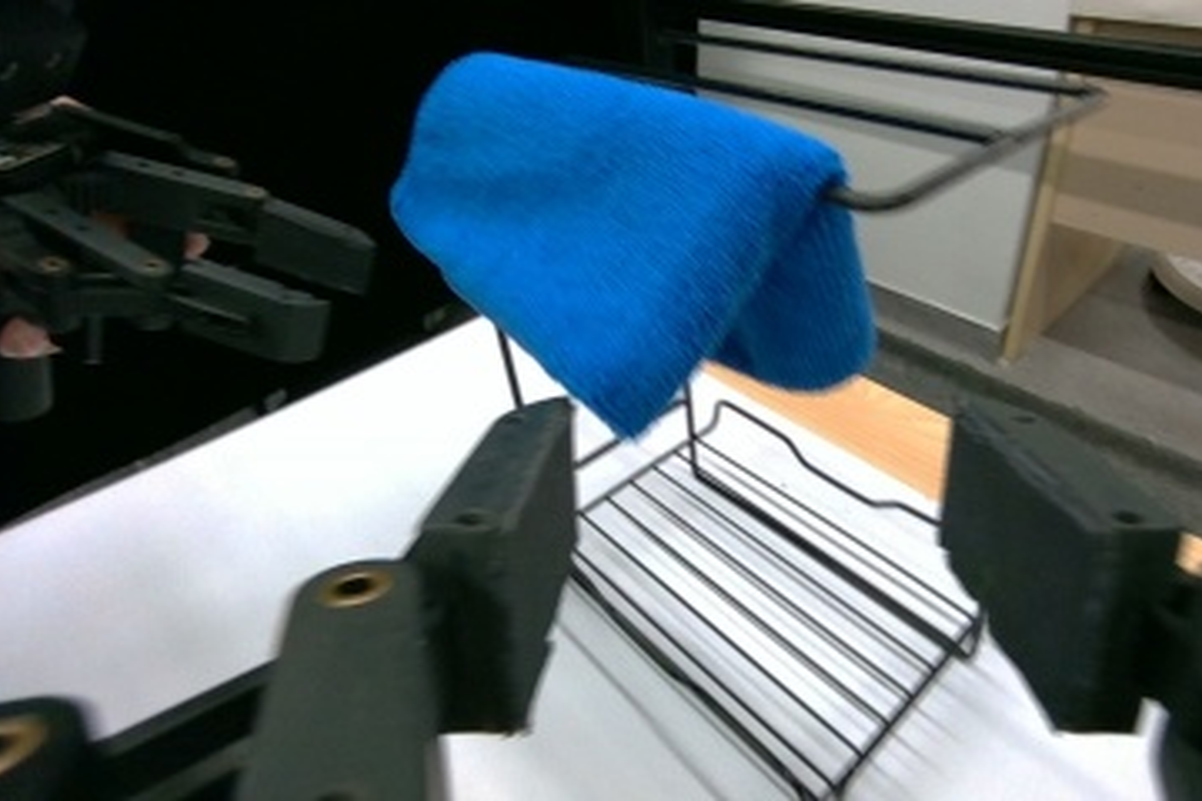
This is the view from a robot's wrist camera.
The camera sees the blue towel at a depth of 6.7 in.
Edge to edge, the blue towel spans 2.9 in.
